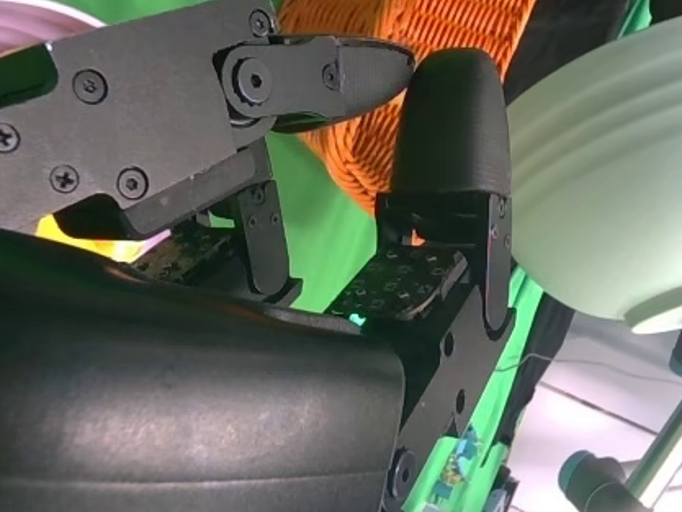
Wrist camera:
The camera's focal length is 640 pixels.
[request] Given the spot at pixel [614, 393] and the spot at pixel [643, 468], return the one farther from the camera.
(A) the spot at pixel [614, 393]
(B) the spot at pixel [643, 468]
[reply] (A) the spot at pixel [614, 393]
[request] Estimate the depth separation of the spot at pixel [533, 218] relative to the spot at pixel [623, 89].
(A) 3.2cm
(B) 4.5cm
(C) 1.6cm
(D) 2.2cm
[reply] (B) 4.5cm
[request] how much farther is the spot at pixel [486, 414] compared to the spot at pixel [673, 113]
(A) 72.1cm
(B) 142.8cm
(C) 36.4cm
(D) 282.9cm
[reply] (A) 72.1cm
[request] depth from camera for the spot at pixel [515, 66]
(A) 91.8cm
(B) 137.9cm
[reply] (A) 91.8cm
